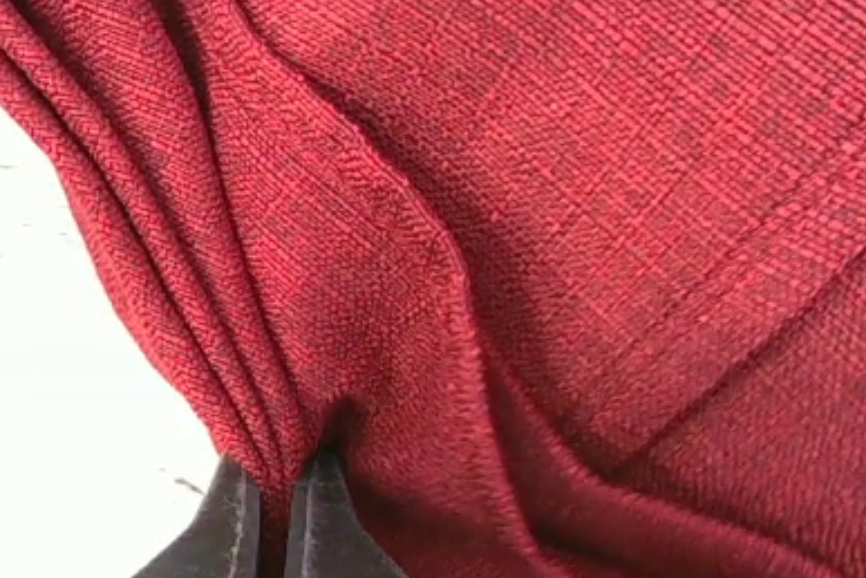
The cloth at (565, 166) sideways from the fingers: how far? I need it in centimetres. 4 centimetres right to line up with the cloth at (565, 166).
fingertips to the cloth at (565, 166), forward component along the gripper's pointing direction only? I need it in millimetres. Close to 6 millimetres.
